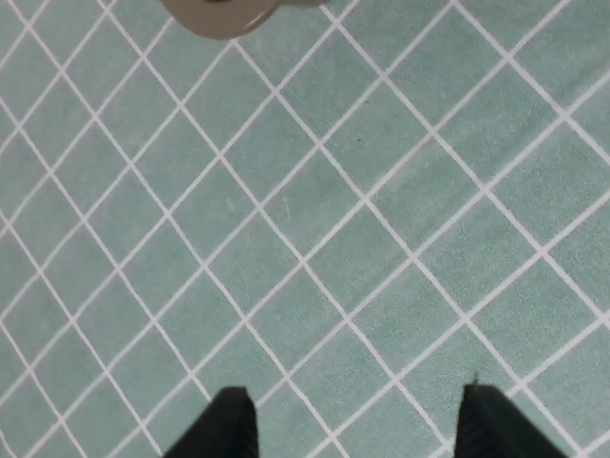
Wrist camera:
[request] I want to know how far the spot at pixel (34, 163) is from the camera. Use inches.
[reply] 19.2
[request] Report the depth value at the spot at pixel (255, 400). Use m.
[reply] 0.412
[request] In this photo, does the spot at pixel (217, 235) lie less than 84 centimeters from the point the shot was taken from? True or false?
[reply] True.
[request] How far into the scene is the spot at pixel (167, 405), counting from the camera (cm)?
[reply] 43.8
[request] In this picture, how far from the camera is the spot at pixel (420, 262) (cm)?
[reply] 37.1
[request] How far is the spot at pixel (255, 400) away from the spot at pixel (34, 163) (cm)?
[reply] 20.9
